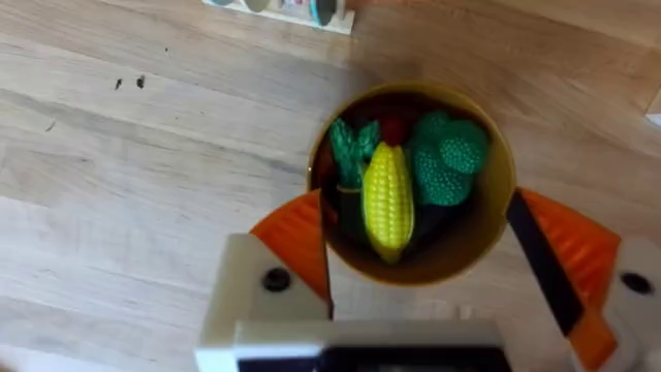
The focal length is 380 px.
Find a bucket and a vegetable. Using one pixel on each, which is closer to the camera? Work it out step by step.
Bucket: pixel (496, 207), depth ≈ 26.1 cm
Vegetable: pixel (387, 199), depth ≈ 23.6 cm
Comparison: 23.6 < 26.1
Closer: vegetable
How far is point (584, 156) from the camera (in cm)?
34.8
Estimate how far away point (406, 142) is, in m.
0.28
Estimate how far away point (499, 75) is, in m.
0.34
